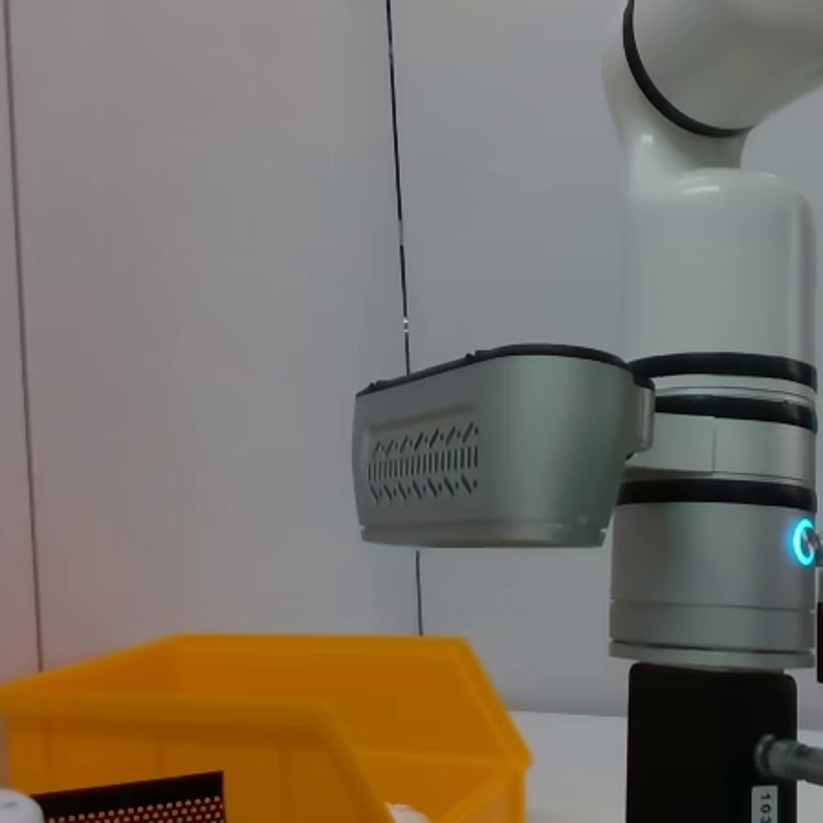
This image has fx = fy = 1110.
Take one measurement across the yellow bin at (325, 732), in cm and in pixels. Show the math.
Physical size ≈ 24.3 cm
Opposite edges: (10, 757), (528, 757)
Apparent size = 528 − 10 = 518 px
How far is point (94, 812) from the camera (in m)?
0.391
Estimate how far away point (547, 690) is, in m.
0.923
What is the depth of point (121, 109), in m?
0.681
